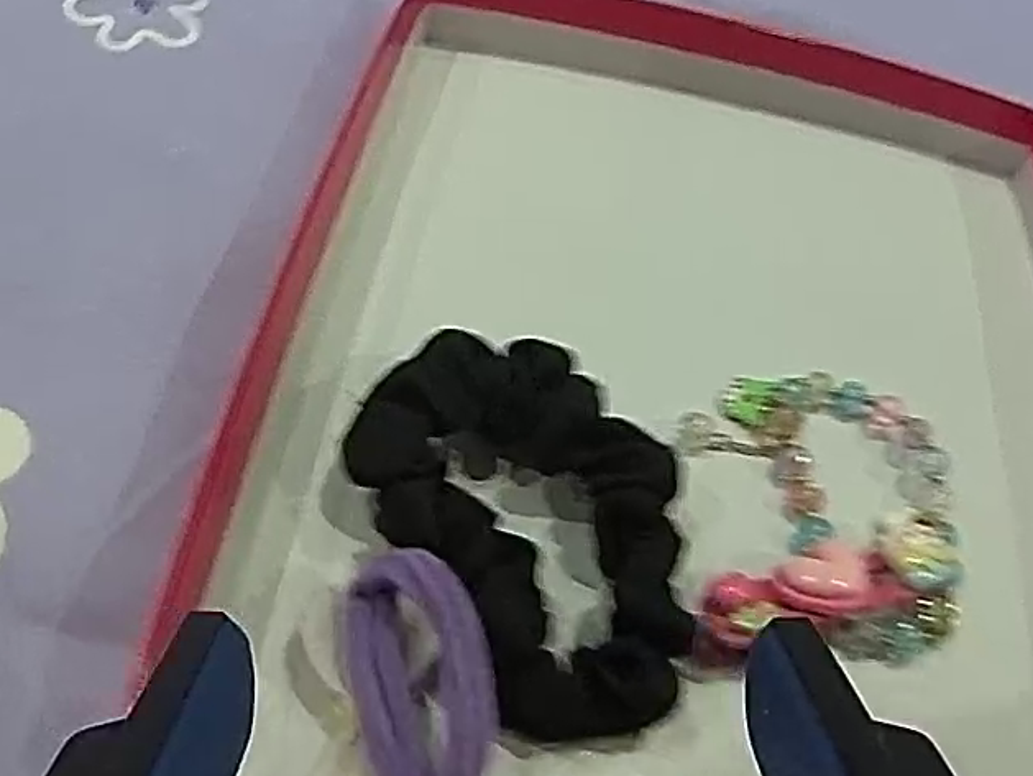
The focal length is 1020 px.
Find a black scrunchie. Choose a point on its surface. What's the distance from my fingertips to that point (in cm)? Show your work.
Where the fingertips would meet: pixel (496, 642), depth ≈ 13.1 cm
Black scrunchie: pixel (523, 398), depth ≈ 20.7 cm
Forward = object depth - fingertip depth = 20.7 - 13.1 = 7.6 cm
Right of the fingertips ≈ 0.5 cm
Down from the fingertips ≈ -3.0 cm
Distance = √(forward² + right² + down²) = √(7.6² + 0.5² + (-3.0)²) = 8.2 cm
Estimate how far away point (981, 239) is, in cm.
28.4
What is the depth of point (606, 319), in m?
0.245
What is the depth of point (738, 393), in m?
0.236
